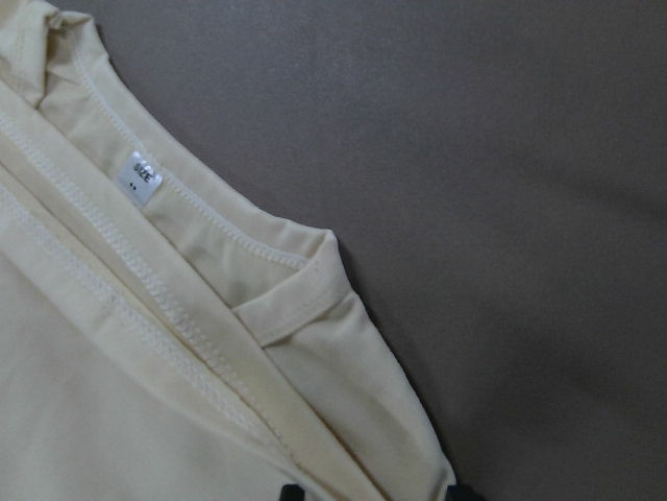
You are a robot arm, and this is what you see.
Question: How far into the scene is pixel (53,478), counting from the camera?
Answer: Its depth is about 8 inches.

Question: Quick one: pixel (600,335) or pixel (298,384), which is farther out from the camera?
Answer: Pixel (298,384), it's more distant.

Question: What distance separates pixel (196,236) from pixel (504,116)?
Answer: I get 5 inches.

